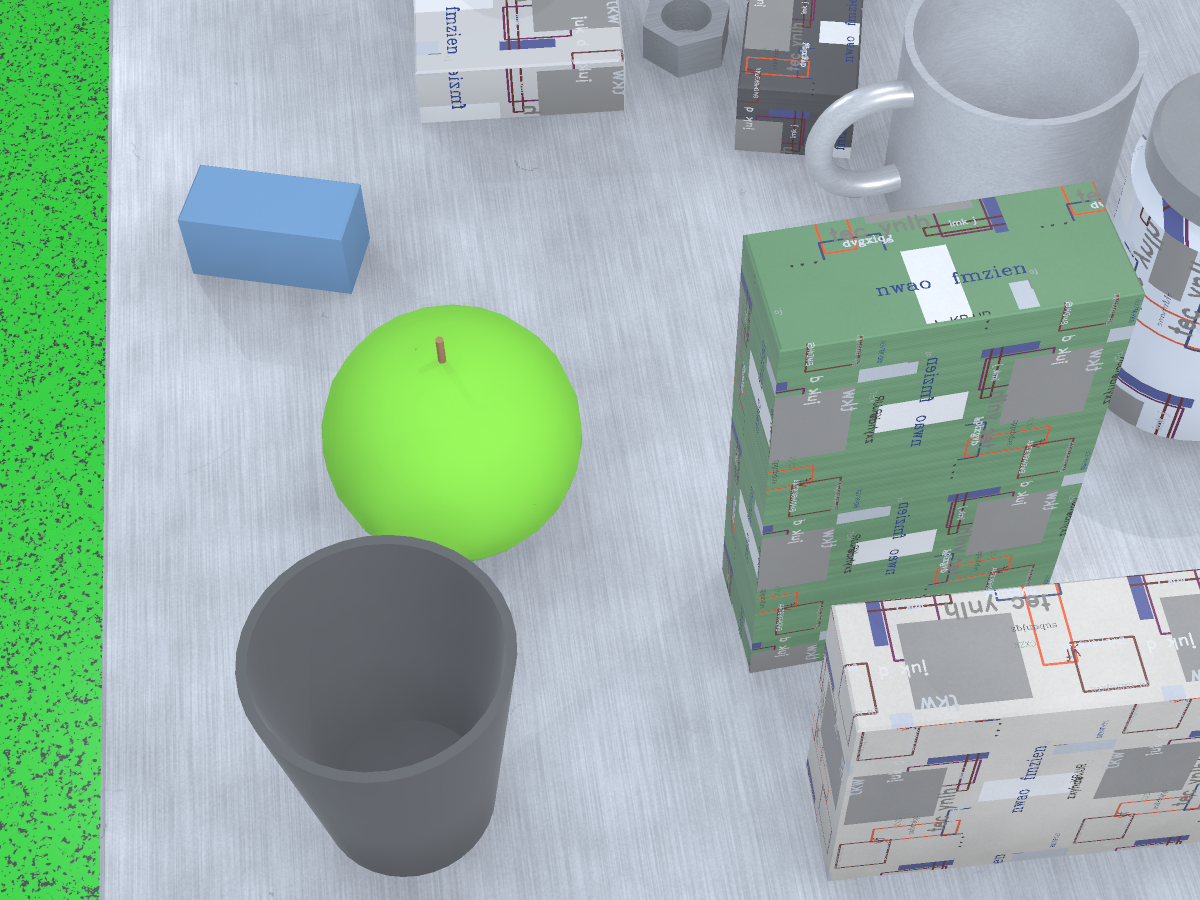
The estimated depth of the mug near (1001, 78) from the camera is 29.0 inches.
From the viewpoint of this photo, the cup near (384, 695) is 23.2 inches away.
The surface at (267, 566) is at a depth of 25.1 inches.
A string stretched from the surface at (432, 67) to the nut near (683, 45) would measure 3.9 inches.
